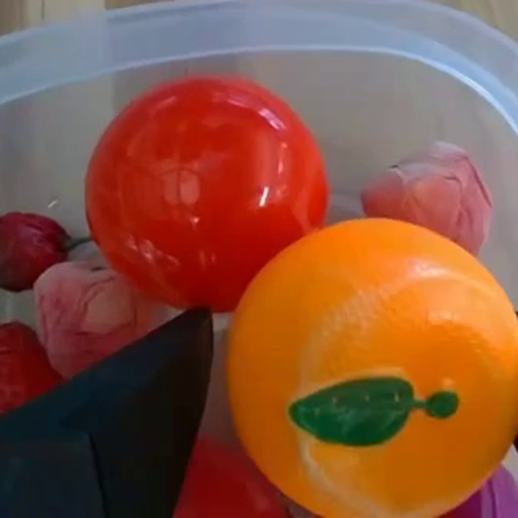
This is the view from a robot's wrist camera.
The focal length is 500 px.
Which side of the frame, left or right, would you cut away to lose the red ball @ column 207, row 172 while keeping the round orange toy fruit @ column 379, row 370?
left
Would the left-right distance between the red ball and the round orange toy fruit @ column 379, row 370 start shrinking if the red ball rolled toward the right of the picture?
yes
